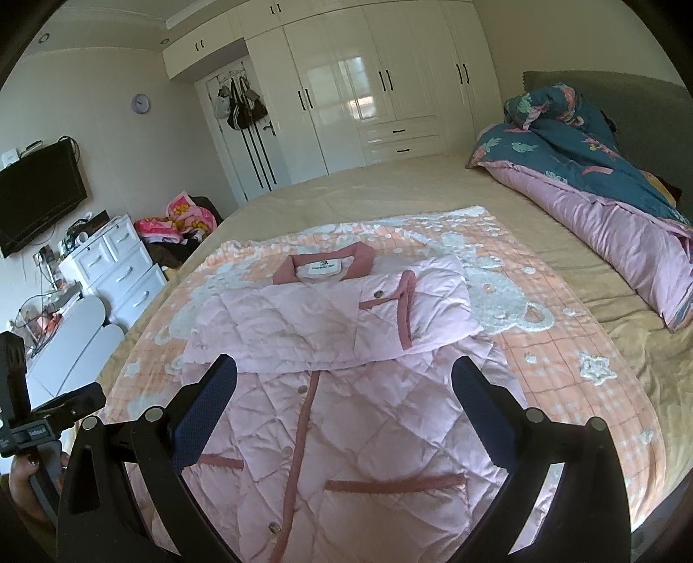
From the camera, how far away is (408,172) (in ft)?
4.179

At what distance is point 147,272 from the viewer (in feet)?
4.584

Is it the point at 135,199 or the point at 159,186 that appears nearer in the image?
the point at 135,199

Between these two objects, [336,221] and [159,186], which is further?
[159,186]

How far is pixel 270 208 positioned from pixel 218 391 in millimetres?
1338

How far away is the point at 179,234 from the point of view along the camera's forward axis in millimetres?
1669

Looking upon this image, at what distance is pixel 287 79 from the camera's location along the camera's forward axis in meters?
1.973

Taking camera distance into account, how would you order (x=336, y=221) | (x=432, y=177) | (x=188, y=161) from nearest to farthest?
(x=336, y=221)
(x=432, y=177)
(x=188, y=161)

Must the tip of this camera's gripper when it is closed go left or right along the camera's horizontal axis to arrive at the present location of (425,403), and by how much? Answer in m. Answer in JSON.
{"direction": "right", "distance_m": 0.093}

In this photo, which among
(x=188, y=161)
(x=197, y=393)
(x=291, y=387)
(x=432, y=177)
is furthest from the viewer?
(x=188, y=161)

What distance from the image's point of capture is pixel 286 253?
768 millimetres

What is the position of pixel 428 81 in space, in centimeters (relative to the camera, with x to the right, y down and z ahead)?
(80.6, -196.6, 191.3)

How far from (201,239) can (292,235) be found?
1464 mm

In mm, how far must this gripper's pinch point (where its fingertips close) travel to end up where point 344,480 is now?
193

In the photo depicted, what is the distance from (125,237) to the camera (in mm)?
1245

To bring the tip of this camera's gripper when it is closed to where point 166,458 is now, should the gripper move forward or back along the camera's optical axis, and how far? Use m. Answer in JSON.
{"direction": "back", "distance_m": 0.083}

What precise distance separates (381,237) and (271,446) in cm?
56.9

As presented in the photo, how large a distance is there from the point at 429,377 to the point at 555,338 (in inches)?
8.40

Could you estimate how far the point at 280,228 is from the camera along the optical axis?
99.6cm

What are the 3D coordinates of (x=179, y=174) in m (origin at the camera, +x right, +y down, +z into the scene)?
(-1.719, -1.148, 2.206)

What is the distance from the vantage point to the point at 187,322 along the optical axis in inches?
23.73

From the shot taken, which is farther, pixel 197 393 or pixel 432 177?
pixel 432 177

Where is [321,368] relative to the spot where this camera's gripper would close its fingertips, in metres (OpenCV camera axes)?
(-0.035, 0.084, 0.239)

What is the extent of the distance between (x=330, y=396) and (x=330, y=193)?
1074mm

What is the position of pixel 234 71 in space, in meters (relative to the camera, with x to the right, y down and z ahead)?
(-1.336, -2.578, 2.224)

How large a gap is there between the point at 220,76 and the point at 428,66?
8.002 feet

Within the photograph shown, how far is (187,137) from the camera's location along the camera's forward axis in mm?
2294
